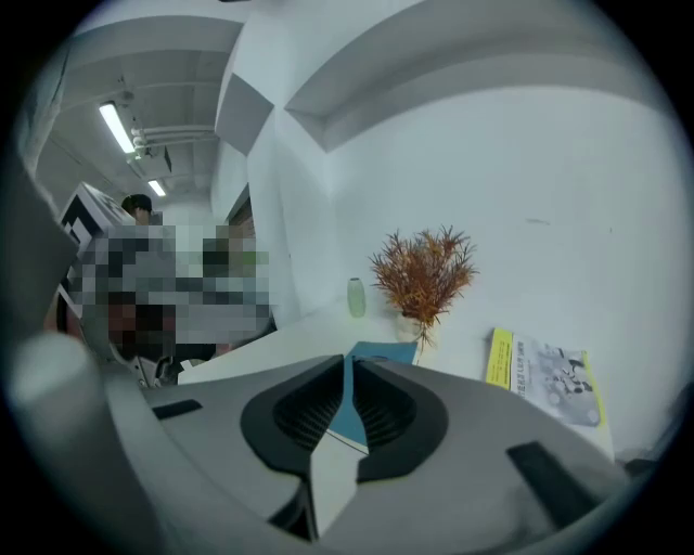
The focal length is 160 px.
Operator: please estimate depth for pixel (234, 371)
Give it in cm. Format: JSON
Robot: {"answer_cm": 30.8}
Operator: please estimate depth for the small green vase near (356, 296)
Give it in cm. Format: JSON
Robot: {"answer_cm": 47.6}
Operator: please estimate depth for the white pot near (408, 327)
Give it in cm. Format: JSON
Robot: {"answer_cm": 33.6}
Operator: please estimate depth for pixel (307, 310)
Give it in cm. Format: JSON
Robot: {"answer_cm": 55.1}
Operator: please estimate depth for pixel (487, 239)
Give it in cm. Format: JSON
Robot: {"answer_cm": 27.1}
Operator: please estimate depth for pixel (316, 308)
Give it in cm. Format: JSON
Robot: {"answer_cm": 57.4}
